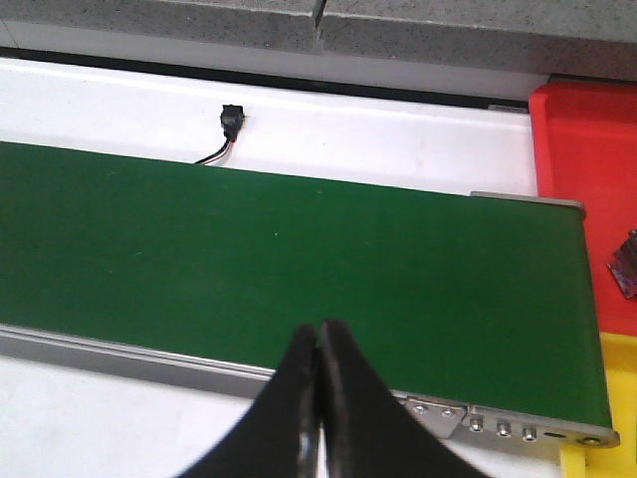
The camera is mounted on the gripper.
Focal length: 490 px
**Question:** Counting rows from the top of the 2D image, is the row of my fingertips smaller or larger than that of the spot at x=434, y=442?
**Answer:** Smaller.

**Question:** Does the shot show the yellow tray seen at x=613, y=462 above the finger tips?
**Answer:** No.

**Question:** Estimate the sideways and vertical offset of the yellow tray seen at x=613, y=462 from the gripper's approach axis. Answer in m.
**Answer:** 0.186 m right and 0.180 m down.

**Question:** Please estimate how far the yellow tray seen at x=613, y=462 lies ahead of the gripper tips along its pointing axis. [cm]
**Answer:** Roughly 14.6 cm.

